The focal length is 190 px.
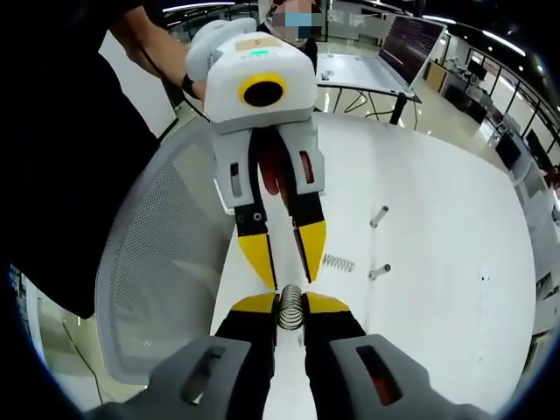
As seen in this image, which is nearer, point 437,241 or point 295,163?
point 295,163

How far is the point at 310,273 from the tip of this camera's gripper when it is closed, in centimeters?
2.3

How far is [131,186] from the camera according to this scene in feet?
0.635

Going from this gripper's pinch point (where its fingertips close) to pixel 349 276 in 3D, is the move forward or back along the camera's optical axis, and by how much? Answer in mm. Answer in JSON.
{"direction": "forward", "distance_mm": 152}

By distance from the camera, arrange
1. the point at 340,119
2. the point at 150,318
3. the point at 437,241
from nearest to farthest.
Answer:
the point at 150,318 → the point at 437,241 → the point at 340,119

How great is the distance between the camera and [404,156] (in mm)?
411

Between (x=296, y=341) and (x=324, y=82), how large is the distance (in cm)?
53.4

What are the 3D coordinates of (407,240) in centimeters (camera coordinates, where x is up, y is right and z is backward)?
(-5.0, 23.0, -30.0)

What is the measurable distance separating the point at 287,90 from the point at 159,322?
38.3 centimetres

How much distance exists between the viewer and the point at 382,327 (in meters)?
0.230

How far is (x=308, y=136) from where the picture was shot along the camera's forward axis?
5.31 inches

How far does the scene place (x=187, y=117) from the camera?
198.1cm

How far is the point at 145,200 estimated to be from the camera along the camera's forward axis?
0.709ft

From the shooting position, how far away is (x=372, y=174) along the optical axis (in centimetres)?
37.9

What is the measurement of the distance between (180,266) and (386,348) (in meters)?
0.342

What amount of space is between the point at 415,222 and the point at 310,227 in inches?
12.15

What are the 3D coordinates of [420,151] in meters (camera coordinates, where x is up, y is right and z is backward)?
(0.184, 0.394, -0.423)

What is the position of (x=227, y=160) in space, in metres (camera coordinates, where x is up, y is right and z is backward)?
(0.040, -0.045, -0.130)

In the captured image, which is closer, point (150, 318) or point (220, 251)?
point (150, 318)

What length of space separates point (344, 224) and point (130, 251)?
1.165ft

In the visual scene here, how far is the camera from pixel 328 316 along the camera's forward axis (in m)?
0.079

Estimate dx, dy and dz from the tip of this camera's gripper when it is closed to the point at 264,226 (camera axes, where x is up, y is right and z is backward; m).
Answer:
(0.053, -0.020, -0.006)

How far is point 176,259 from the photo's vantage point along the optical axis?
0.282 metres

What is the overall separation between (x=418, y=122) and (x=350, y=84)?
2297mm

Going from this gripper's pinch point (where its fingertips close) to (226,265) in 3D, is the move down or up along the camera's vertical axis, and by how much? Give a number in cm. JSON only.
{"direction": "down", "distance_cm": 2.6}

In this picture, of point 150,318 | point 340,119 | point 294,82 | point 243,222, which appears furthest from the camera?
point 340,119

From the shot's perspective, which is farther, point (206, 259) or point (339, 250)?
point (206, 259)
